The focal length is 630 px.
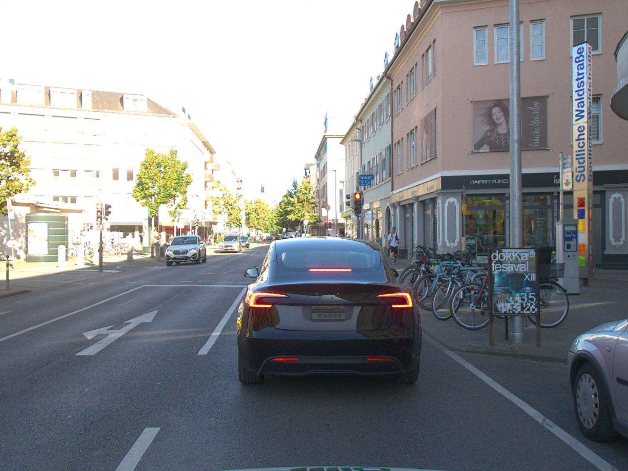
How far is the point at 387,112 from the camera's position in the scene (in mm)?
42199

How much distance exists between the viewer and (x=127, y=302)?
14798 millimetres

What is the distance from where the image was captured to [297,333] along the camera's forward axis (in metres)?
5.59

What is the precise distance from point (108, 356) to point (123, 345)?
0.83 m

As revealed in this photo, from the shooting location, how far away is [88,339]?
925 centimetres

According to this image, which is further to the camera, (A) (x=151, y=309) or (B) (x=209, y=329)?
(A) (x=151, y=309)

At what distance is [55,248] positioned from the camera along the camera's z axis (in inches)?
1433

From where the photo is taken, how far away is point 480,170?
88.2 ft

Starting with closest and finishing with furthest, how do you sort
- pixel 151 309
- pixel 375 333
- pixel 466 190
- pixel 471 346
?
pixel 375 333 → pixel 471 346 → pixel 151 309 → pixel 466 190

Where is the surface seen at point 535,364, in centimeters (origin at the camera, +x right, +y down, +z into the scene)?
(261, 145, 747)

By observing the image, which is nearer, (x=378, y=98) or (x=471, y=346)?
(x=471, y=346)

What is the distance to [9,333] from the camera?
10.2 m

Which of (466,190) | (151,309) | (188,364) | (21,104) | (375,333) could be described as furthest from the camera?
(21,104)

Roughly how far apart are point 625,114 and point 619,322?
9514 mm

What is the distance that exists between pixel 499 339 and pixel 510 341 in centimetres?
18

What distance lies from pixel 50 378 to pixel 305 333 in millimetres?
2975

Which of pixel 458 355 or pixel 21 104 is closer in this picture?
pixel 458 355

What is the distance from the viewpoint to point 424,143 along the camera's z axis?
30.8m

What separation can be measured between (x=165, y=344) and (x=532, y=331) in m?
5.42

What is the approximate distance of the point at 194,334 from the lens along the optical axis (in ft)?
31.5

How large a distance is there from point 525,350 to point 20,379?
5958 millimetres

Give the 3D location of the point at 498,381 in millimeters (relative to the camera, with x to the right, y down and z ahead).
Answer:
(1917, 1443, 6605)

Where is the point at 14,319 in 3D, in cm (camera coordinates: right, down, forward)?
(-574, 154, 1212)
